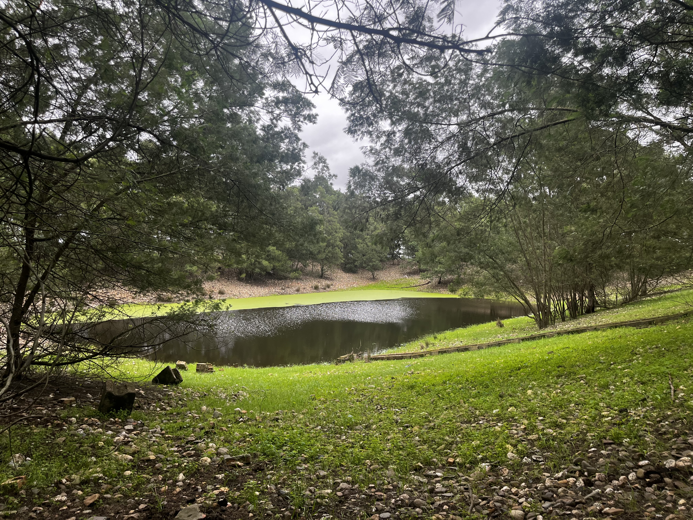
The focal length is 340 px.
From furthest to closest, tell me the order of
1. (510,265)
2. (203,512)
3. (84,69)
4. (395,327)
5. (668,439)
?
(395,327) → (510,265) → (84,69) → (668,439) → (203,512)

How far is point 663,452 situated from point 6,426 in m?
6.02

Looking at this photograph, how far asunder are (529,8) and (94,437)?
6472 millimetres

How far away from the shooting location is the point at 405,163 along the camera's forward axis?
5.53m

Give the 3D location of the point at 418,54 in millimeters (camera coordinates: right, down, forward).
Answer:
(707, -2010, 3355)

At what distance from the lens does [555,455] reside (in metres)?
3.26

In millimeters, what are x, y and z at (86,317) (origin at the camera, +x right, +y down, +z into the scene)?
(-3844, 847, 5078)

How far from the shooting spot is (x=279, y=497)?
2.88 metres

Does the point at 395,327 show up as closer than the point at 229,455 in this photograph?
No

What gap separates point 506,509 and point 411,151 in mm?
4500

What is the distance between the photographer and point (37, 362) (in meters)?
4.46

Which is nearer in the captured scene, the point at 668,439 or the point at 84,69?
the point at 668,439

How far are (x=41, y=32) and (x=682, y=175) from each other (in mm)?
7544

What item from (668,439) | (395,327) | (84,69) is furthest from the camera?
(395,327)

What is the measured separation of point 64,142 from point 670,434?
260 inches

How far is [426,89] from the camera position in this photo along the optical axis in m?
4.77

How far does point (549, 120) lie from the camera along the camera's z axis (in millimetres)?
5309

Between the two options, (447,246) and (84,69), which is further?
(447,246)

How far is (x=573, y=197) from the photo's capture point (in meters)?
6.42

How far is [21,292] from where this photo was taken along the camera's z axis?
4.04m

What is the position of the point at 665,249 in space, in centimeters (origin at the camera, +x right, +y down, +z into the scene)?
(702, -24, 757)

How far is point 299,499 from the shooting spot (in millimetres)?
2830

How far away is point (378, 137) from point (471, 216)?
247 centimetres
